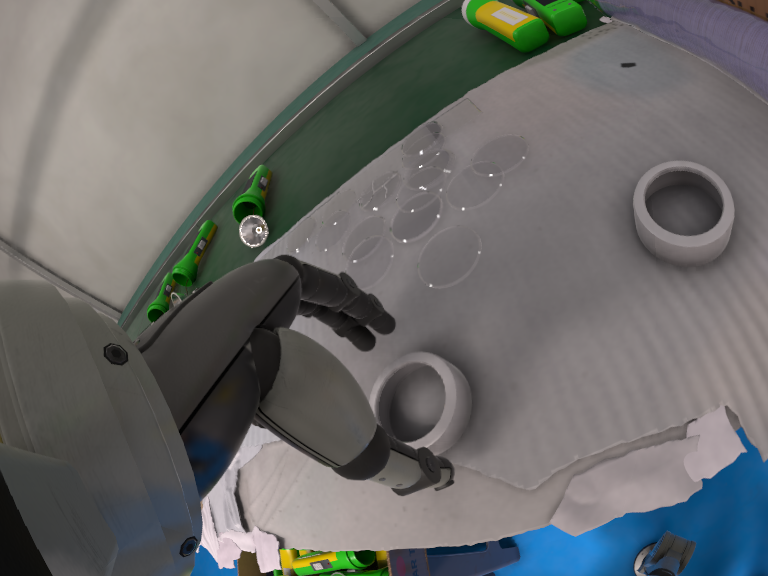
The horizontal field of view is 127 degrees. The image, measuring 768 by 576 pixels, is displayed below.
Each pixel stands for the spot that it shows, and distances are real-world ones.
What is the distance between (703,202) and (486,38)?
352 millimetres

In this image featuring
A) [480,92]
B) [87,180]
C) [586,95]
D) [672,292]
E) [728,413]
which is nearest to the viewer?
[728,413]

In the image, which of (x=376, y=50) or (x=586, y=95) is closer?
(x=586, y=95)

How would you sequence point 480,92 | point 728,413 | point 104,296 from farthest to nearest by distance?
point 104,296
point 480,92
point 728,413

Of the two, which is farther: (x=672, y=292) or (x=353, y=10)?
(x=353, y=10)

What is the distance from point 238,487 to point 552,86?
40.2 centimetres

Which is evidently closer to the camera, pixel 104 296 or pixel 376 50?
pixel 376 50

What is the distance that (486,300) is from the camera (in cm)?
17.5

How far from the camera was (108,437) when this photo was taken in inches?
1.09

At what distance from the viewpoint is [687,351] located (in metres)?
0.099

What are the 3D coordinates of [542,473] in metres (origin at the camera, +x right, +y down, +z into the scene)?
(0.064, 0.075, 0.116)

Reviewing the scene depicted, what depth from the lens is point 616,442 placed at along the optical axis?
0.339 feet

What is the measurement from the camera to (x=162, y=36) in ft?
2.031

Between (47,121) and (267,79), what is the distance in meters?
0.805

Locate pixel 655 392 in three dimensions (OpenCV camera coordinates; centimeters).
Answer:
(10.5, 4.1, 10.2)

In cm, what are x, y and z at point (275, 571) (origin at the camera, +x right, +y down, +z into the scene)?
(-19.7, 51.5, 46.0)

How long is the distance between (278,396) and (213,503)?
0.879 ft

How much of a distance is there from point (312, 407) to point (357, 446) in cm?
1.8

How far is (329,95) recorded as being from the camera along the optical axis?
581mm

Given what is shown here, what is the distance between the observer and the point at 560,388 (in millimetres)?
130

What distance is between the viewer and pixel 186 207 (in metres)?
1.054

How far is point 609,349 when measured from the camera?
12.3 centimetres
